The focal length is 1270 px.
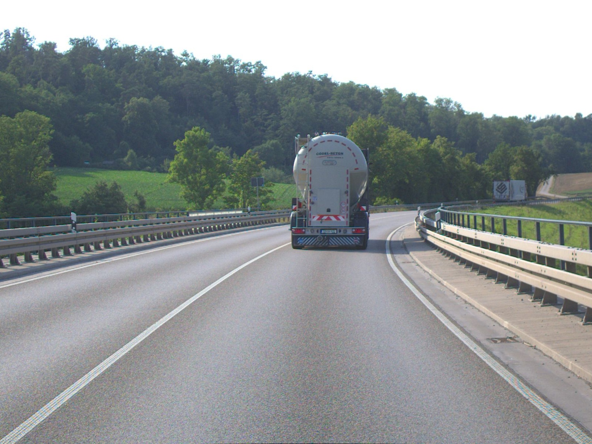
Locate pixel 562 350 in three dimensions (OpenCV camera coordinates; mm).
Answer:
(2485, 1189, 11811)

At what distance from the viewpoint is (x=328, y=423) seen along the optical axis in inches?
313

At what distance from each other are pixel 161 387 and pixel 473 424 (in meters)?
2.53

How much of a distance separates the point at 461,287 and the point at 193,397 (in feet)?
37.3

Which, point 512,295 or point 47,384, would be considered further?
point 512,295

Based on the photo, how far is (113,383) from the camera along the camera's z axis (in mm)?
9640

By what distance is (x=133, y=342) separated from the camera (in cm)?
1232

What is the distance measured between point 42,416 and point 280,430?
5.23 feet

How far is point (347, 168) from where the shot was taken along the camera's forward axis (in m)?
40.9

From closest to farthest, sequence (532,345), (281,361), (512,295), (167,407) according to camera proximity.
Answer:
(167,407) → (281,361) → (532,345) → (512,295)

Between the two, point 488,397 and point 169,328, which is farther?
point 169,328

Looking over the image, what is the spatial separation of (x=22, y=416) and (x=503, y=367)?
432cm

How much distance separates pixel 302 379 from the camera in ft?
32.4

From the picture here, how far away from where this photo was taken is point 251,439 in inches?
292

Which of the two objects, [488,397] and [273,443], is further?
[488,397]

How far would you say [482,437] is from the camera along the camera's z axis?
7683 mm

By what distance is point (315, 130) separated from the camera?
1630 inches

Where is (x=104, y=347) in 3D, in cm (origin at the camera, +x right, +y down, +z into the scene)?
(-180, 117, 1198)

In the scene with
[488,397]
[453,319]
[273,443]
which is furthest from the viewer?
[453,319]

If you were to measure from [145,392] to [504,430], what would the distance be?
2.69 m

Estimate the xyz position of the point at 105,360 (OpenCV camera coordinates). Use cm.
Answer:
(-163, 118, 1086)

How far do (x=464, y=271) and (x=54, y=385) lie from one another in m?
14.3

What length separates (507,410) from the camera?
8.55 metres
